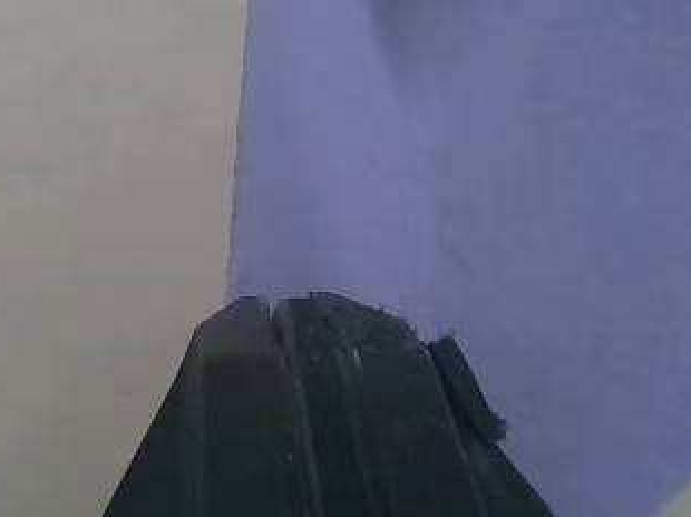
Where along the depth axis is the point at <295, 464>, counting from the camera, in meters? 0.063 m
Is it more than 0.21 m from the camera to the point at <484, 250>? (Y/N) N
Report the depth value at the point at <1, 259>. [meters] 0.115 m
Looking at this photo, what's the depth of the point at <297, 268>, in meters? 0.102 m
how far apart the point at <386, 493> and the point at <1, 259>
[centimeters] 7.4 cm
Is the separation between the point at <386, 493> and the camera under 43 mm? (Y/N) N
